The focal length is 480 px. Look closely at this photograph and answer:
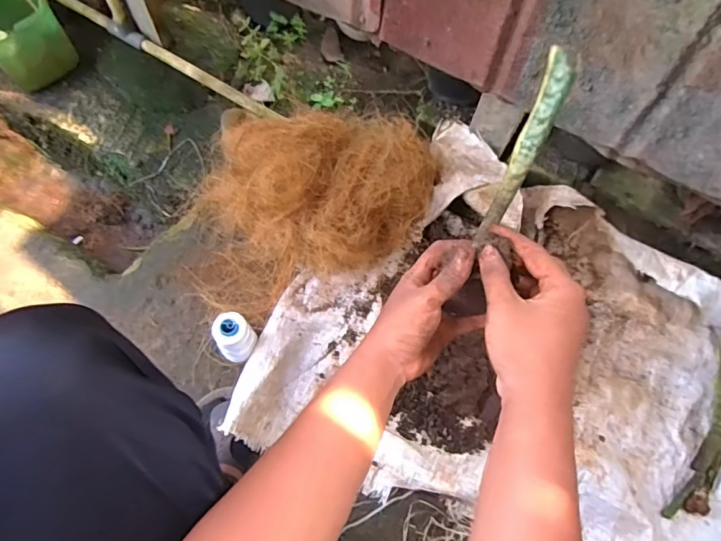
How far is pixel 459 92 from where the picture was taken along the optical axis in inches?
35.65

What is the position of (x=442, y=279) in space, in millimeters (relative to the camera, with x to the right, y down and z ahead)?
(72, 8, 429)

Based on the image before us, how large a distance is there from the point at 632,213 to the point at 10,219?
1091mm

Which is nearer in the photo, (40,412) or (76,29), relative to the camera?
(40,412)

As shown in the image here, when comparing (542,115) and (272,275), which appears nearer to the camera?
(542,115)

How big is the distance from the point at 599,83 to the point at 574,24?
84 millimetres

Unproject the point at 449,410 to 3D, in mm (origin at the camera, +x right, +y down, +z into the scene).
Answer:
(134, 212, 739)

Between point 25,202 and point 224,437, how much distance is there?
72.0 cm

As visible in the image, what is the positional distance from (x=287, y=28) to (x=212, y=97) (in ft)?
0.72

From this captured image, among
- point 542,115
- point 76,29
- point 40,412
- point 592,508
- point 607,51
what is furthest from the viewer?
point 76,29

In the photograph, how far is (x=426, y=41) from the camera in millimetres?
694

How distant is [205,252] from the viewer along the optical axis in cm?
78.9

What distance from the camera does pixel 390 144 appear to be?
2.480 feet

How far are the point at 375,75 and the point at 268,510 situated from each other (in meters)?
0.89

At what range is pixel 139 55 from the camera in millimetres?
910

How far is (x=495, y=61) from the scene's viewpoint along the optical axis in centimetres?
64.3

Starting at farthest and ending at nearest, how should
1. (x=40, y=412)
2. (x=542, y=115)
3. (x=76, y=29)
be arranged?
1. (x=76, y=29)
2. (x=542, y=115)
3. (x=40, y=412)

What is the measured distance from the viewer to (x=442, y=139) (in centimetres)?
88.4

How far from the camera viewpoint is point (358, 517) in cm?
68.7

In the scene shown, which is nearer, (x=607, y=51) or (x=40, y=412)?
(x=40, y=412)

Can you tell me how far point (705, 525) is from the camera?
2.298ft

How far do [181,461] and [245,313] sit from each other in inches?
16.75

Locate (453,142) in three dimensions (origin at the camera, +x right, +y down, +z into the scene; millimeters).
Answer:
(169, -232, 884)
